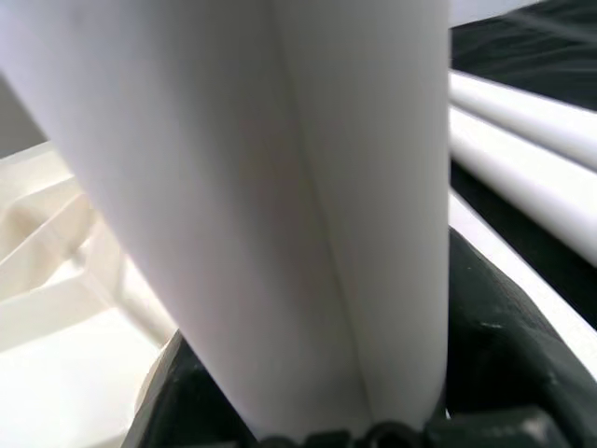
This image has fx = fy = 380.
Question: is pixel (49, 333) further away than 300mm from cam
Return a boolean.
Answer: false

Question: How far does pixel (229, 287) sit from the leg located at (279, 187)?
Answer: approx. 20mm

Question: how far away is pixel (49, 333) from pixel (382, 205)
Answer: approx. 255mm

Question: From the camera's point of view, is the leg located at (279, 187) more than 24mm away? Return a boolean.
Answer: true

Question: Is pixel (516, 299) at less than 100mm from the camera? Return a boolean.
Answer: true

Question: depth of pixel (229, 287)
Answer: approx. 62mm

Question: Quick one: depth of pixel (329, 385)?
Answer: approx. 60mm

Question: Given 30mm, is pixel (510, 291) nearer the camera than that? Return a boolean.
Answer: false

